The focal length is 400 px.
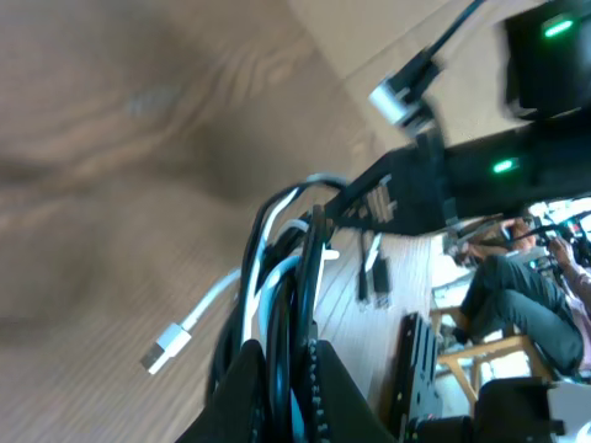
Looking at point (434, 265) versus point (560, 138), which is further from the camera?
point (434, 265)

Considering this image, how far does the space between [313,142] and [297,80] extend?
0.124 metres

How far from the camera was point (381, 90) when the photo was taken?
1.015 feet

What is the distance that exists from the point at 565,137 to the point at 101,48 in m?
0.376

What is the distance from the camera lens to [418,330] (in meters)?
0.575

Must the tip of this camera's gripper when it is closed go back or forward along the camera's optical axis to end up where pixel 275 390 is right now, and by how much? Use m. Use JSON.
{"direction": "back", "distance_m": 0.017}

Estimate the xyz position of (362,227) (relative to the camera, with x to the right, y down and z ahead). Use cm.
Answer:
(5.3, 0.4, 32.1)

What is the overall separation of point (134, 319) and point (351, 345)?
0.273 meters

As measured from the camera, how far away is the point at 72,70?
1.063 feet

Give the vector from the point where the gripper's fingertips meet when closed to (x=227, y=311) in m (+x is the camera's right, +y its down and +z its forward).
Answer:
(-0.057, 0.045, 0.253)

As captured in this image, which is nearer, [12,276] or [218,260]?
[12,276]

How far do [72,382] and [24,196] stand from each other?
0.122 m

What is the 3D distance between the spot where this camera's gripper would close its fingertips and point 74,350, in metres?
0.203

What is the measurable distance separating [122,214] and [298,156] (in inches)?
11.71

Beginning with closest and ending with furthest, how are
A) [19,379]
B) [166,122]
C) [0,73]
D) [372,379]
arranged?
[19,379], [0,73], [166,122], [372,379]

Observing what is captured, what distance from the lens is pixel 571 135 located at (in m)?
0.246

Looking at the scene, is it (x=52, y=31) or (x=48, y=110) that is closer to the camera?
(x=48, y=110)

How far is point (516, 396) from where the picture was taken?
0.374 metres

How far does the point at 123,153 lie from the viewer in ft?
1.086

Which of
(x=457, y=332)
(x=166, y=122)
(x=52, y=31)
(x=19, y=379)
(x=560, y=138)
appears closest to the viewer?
(x=19, y=379)

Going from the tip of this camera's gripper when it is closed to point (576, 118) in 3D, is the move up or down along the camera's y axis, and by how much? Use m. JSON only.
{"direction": "up", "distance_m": 0.097}

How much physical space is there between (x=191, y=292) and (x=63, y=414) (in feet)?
0.409

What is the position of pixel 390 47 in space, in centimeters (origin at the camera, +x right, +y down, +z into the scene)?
(18.0, -33.0, 75.8)

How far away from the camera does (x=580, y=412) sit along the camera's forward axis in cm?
33.7

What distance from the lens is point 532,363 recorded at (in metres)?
1.775

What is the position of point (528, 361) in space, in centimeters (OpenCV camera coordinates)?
(104.4, 62.6, 178.9)

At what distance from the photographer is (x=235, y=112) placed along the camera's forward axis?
48.2cm
